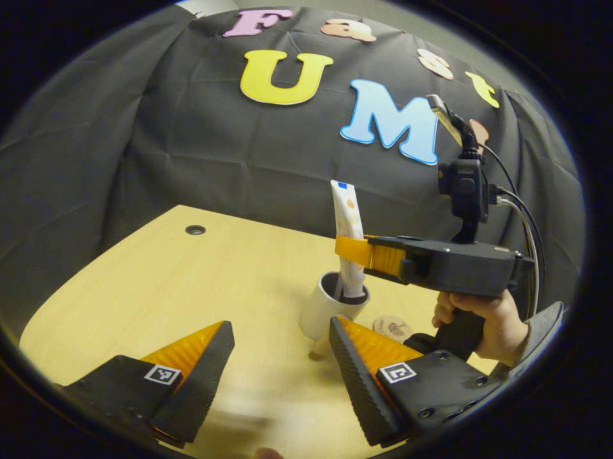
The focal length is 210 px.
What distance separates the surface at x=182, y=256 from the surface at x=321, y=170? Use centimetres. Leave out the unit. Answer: 56.5
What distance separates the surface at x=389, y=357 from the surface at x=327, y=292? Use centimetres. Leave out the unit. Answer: 24.7
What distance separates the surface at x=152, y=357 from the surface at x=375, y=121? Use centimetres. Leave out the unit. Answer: 88.2
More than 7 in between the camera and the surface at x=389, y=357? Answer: No
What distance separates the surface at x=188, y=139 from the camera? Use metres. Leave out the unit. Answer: 0.657
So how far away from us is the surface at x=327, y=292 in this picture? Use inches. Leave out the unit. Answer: 12.9
